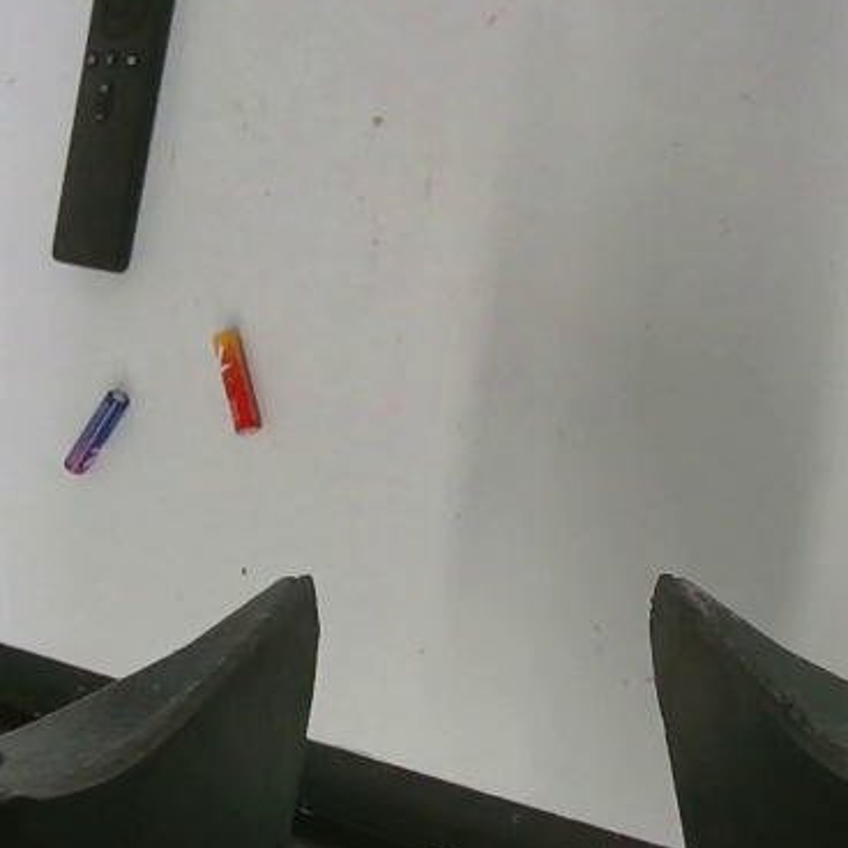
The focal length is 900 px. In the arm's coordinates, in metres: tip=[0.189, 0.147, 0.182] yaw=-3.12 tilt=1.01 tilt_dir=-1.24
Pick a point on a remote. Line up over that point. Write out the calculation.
Remote: pixel (118, 100)
Where the gripper would land: (710, 569)
Error right in the image ≈ -0.250 m
Error up in the image ≈ 0.205 m
Image right, in the arm's axes = (cos(yaw), sin(yaw)) = (cos(-3.12), sin(-3.12)) = (-1.000, -0.022)
Image up, in the arm's axes = (-sin(yaw), cos(yaw)) = (0.022, -1.000)
Move = error right × image right + error up × image up = -0.250 × (-1.000, -0.022) + 0.205 × (0.022, -1.000) = (0.255, -0.199) m
Target = tip + move = (0.189, 0.147) + (0.255, -0.199) = (0.444, -0.052) m
Length of the move = √(0.255² + (-0.199)²) = 0.323 m
Lined up before moving (within 0.02 m)? 0.323 ≥ 0.02, so no
